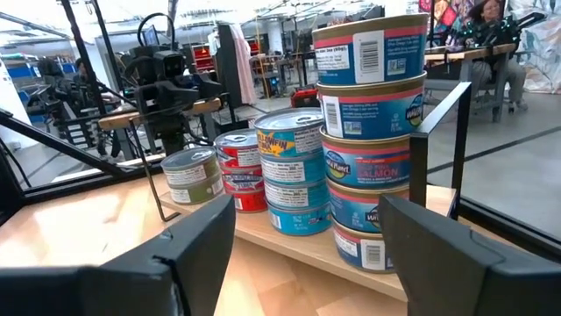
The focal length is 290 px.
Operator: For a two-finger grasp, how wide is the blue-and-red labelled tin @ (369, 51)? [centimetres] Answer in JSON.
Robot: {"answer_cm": 4.1}
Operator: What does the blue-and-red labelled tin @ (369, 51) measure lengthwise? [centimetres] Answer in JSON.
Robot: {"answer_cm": 7.8}
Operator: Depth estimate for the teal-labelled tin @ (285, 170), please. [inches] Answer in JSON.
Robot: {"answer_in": 11.5}
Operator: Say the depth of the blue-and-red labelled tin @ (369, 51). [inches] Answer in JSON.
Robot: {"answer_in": 7.7}
